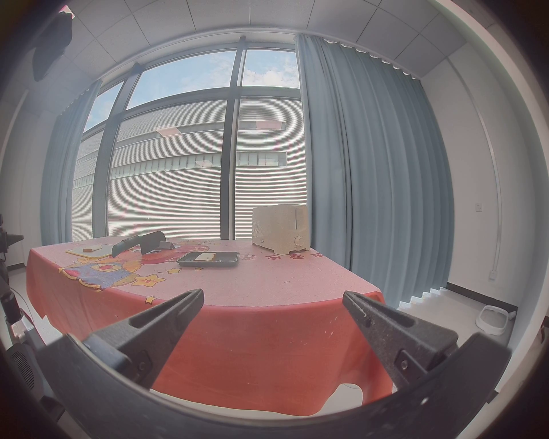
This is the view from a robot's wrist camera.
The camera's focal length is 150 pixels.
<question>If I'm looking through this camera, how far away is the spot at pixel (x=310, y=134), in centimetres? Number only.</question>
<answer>90.0</answer>
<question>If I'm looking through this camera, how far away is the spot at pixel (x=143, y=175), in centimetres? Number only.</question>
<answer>106.4</answer>
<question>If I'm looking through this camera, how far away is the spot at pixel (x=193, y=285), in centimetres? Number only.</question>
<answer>23.4</answer>
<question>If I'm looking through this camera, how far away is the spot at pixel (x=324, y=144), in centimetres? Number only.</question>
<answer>86.3</answer>
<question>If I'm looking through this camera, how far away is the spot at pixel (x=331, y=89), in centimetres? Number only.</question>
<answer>87.7</answer>
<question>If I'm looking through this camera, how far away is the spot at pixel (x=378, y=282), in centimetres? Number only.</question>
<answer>101.6</answer>
